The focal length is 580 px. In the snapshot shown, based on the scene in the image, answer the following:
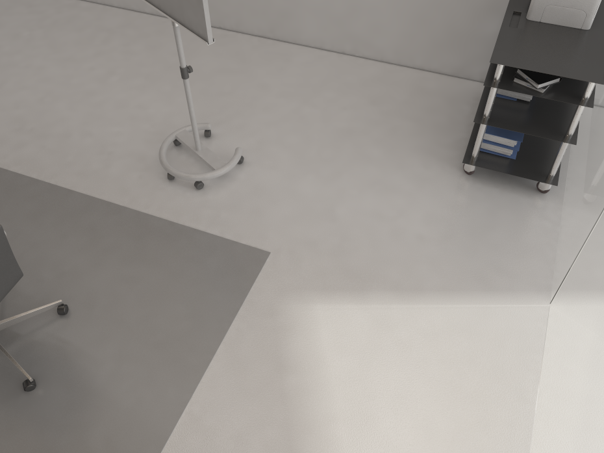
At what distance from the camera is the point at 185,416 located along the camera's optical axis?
106 inches

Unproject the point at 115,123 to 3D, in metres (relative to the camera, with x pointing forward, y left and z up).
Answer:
(4.09, 1.34, 0.74)

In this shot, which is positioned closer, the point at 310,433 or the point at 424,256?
the point at 310,433

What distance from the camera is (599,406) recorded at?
1835 millimetres

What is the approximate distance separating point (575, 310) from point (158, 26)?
4.04 meters

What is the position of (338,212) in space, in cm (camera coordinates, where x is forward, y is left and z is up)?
(351, -22, 8)

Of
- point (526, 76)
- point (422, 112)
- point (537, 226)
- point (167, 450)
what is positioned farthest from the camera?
point (422, 112)

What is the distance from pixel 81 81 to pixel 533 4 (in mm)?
3249

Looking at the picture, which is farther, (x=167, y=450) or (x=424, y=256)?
(x=424, y=256)

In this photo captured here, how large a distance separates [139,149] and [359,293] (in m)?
1.85

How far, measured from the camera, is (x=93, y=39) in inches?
190

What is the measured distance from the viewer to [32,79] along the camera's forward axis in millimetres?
4459

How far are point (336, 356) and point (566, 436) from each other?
1109 mm

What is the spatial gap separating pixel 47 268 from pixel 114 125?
1.28m

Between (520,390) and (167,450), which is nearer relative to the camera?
(167,450)

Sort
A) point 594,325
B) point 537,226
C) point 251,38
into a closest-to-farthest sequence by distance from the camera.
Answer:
point 594,325
point 537,226
point 251,38

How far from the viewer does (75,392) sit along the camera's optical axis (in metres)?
2.75

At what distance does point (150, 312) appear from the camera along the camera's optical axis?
3.05 m

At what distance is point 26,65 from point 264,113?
205 cm

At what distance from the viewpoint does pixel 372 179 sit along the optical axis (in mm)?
3704

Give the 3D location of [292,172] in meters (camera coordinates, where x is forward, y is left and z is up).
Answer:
(3.75, 0.06, 0.35)

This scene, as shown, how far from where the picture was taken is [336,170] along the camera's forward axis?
12.3 ft

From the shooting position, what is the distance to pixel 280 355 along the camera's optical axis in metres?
2.88
